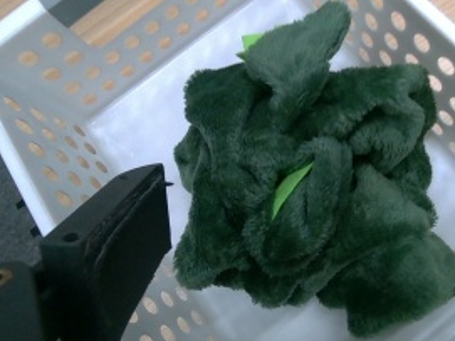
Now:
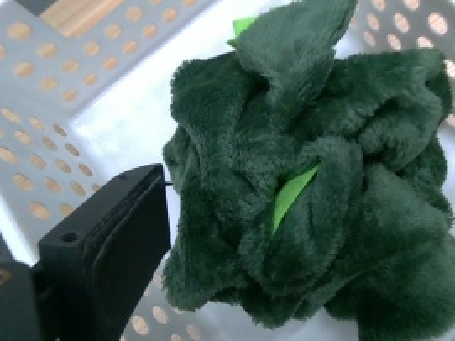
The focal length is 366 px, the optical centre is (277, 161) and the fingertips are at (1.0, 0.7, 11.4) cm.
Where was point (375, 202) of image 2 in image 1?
[363, 197]
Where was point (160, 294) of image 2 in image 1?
[169, 277]
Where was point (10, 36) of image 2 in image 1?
[43, 44]
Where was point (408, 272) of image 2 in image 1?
[392, 262]
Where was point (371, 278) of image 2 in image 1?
[360, 267]
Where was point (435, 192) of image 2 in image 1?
[420, 193]
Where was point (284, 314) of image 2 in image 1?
[280, 296]
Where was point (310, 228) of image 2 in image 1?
[304, 215]
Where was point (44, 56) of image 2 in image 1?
[70, 63]
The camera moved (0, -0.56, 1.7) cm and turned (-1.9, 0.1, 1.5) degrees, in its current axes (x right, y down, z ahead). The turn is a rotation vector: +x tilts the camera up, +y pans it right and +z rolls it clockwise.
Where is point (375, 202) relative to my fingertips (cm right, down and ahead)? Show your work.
Match in image 1: (363, 197)
Lens distortion: small
Without the rotation = (363, 197) rotated by (1.9, -0.1, -1.5) degrees = (363, 183)
Disparity in y = 183 - 202 = -19 px
Pixels from centre = 183 - 161 = 22 px
Depth = (focal length × move down - pixels from centre × move ahead) / disparity = (366 × (-0.56) - 22 × 1.7) / (-19) = (-204.96 - 37.4) / (-19) = -242.36 / (-19) = 12.8 cm
Right of the camera = (x - centre x) × depth / focal length = (375 - 277) × 12.8 / 366 = 3.4 cm
Down from the camera = (y - centre y) × depth / focal length = (202 - 161) × 12.8 / 366 = 1.4 cm
From the fingertips = (right, down, depth) - fingertips = (3.4, 1.4, 12.8) - (1.0, 0.7, 11.4) = (2.4, 0.7, 1.4) cm
Is that point where the fingertips would close? maybe
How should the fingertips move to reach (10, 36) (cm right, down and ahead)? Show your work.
Match in image 1: (43, 44)
Lens distortion: small
Without the rotation = (43, 44) rotated by (1.9, -0.1, -1.5) degrees = (36, 37)
Disparity in x = 36 - 10 = 26 px
Pixels from centre = 36 - 277 = -241 px
Depth = (focal length × move right - pixels from centre × move ahead) / disparity = (366 × 0 - (-241) × 1.7) / 26 = (0 - (-409.7)) / 26 = 409.7 / 26 = 15.8 cm
Right of the camera ≈ -11.7 cm
Down from the camera ≈ -5.5 cm
From the fingertips = (right, down, depth) - fingertips = (-11.7, -5.5, 15.8) - (1.0, 0.7, 11.4) = (-12.7, -6.2, 4.4) cm
Is that point where the fingertips would close? no
